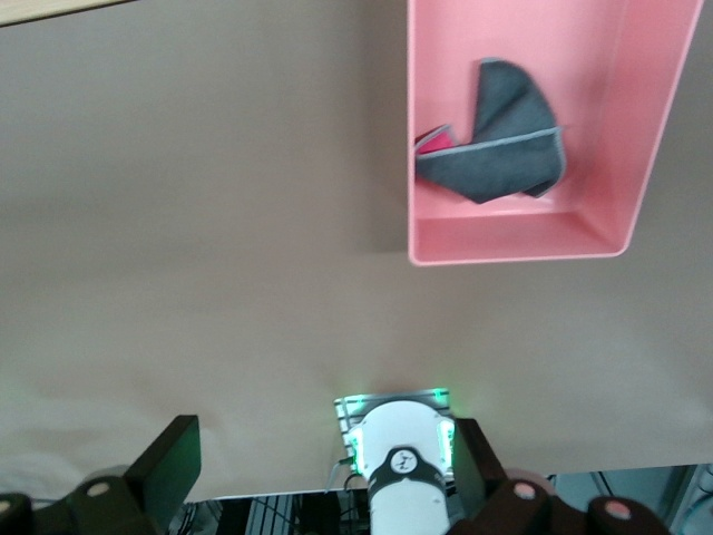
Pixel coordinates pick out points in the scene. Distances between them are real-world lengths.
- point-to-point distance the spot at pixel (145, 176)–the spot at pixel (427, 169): 0.350 metres
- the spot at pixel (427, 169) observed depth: 0.521 metres
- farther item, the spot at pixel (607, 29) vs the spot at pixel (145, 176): the spot at pixel (145, 176)
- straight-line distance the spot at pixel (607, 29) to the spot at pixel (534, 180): 0.168 metres
